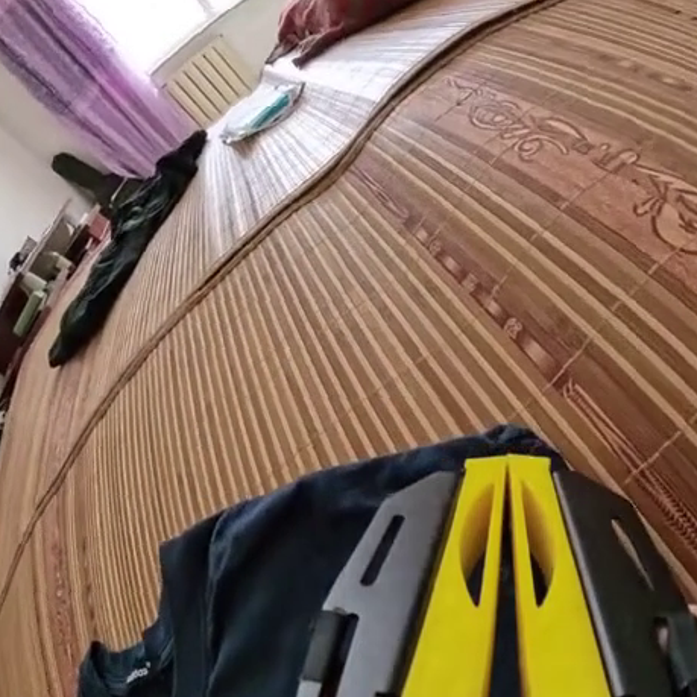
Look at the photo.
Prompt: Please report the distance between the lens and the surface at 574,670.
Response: Around 5 centimetres

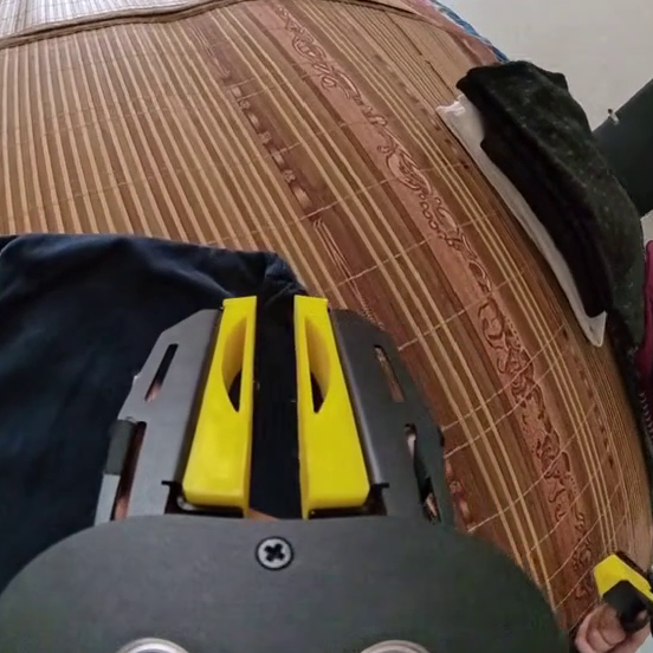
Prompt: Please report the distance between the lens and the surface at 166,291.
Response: Around 20 centimetres

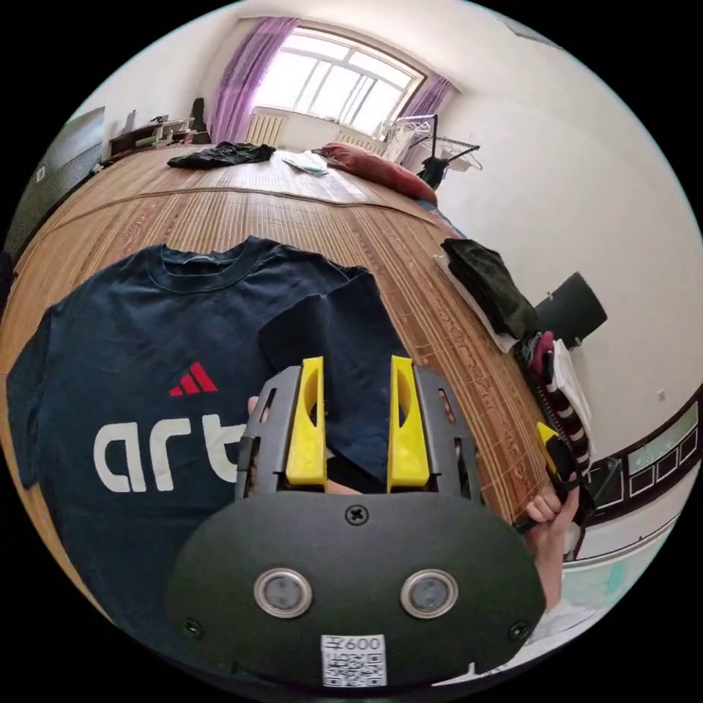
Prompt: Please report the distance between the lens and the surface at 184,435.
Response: Around 17 centimetres

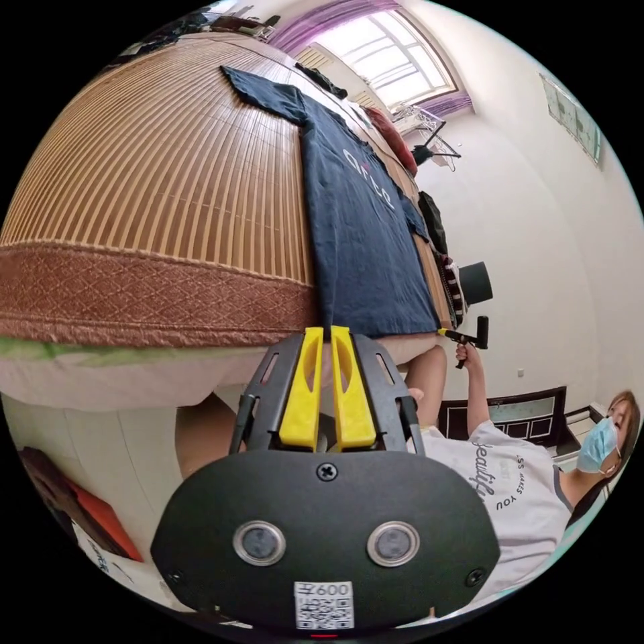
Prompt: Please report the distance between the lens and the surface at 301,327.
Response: Around 20 centimetres

